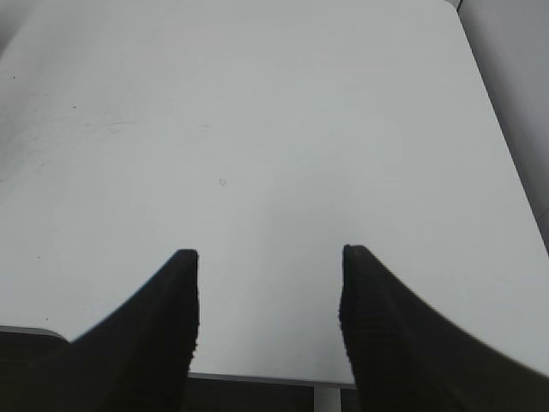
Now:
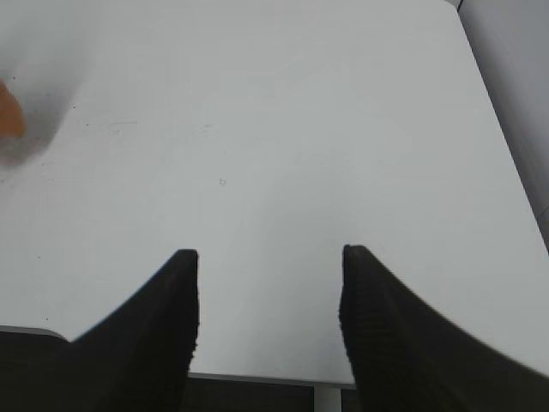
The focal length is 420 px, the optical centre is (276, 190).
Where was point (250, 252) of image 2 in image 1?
[250, 252]
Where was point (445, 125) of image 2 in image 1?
[445, 126]
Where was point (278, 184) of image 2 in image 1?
[278, 185]
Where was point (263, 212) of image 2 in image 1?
[263, 212]
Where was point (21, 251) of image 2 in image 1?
[21, 251]
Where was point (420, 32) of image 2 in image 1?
[420, 33]
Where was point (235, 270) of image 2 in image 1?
[235, 270]
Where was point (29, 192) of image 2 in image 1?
[29, 192]
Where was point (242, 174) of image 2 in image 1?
[242, 174]
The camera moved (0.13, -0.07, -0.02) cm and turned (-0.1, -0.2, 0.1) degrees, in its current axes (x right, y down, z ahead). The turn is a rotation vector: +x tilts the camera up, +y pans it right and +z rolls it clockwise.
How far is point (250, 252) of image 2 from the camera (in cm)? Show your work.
Same point in image 1: (250, 252)
Lens distortion: small
Corrected for the turn = (250, 252) rotated by (0.1, 0.2, -0.1) degrees = (252, 251)
Disparity in x = 252 − 250 = 2 px, too small to triangulate
Estimated depth ≈ 38.5 cm
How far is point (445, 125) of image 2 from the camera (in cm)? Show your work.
Same point in image 1: (445, 126)
Lens distortion: small
Corrected for the turn = (445, 126) rotated by (0.1, 0.2, -0.1) degrees = (447, 125)
Disparity in x = 447 − 445 = 2 px, too small to triangulate
Estimated depth ≈ 49.5 cm
